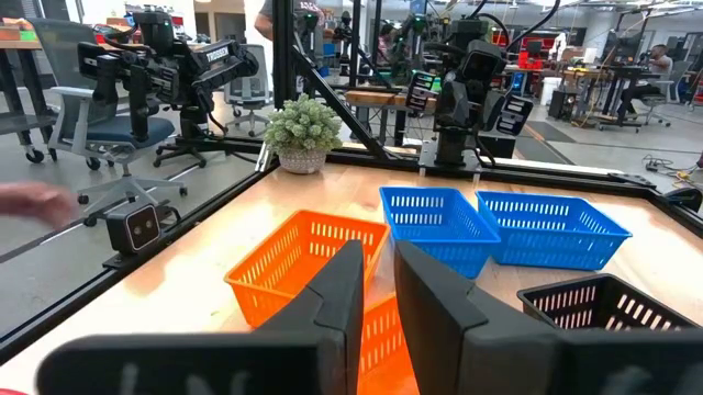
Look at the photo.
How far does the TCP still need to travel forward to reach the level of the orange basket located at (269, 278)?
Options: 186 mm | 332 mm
186 mm
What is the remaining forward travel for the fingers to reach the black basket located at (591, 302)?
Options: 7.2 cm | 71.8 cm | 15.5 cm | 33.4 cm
15.5 cm
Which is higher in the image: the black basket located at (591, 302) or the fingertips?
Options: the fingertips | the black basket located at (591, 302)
the fingertips
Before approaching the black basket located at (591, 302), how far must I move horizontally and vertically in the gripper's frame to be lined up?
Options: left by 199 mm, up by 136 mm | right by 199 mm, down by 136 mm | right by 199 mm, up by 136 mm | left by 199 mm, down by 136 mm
right by 199 mm, down by 136 mm
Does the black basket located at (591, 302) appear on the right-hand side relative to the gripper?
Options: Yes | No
Yes
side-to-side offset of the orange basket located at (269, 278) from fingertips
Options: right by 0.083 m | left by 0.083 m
left by 0.083 m
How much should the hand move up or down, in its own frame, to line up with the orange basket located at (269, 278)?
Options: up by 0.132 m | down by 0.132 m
down by 0.132 m
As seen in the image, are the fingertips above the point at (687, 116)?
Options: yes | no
no
